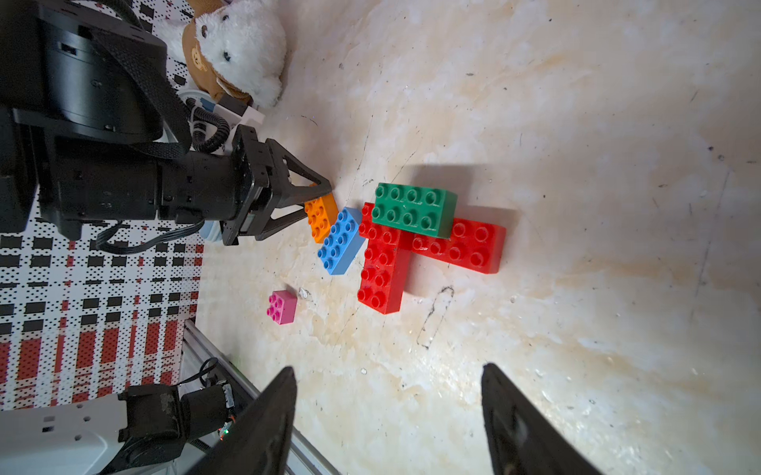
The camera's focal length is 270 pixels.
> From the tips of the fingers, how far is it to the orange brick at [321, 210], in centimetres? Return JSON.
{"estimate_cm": 23.6}
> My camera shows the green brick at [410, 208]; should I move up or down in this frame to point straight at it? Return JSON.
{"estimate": "up"}
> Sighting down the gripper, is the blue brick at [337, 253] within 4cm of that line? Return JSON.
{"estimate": false}
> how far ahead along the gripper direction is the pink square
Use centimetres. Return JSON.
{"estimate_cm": 20.0}
